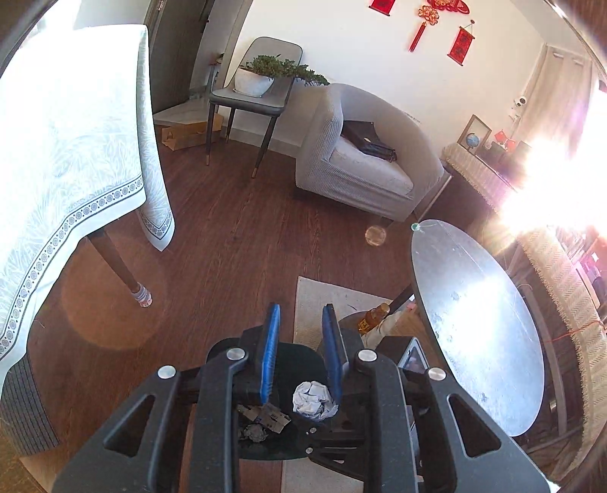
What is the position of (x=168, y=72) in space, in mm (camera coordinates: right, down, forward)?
(-1253, -1687, 1428)

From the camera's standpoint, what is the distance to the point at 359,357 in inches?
3.12

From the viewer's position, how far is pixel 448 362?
0.664 ft

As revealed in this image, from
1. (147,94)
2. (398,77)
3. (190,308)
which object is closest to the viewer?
(147,94)

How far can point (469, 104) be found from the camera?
3.757 ft

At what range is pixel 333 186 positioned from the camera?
112.3 cm

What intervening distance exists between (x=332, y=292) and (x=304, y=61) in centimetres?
141.6

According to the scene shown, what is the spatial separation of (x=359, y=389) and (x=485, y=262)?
1.832 feet

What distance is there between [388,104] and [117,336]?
1.82 m

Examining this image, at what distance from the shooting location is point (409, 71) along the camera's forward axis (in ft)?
3.59

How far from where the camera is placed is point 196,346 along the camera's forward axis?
1.949 ft

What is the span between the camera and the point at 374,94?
4.152ft

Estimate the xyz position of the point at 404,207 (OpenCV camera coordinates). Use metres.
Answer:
(0.572, -0.243, 1.194)

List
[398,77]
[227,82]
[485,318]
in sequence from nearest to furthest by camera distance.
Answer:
[485,318]
[398,77]
[227,82]

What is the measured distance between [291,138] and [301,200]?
0.59m

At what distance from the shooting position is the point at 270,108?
1000 millimetres

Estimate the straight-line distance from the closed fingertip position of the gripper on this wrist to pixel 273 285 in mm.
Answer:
723

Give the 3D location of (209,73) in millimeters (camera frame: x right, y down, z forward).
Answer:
(-1199, -2334, 2209)

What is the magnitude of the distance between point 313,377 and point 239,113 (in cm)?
165.4

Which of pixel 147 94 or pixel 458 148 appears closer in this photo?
pixel 147 94

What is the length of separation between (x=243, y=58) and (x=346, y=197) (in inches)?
43.49

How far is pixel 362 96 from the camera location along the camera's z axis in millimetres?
1202

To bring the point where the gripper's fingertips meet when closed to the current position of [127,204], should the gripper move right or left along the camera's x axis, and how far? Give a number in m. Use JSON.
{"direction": "left", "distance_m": 0.266}

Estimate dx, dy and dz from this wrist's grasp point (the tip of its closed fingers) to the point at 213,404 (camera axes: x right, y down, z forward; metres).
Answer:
(-0.026, 0.012, -0.075)

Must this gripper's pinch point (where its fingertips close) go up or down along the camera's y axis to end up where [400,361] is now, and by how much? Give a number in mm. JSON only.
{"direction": "down", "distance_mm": 46}

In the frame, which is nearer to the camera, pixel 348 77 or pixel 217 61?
pixel 348 77

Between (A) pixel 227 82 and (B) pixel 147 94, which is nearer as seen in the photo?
(B) pixel 147 94
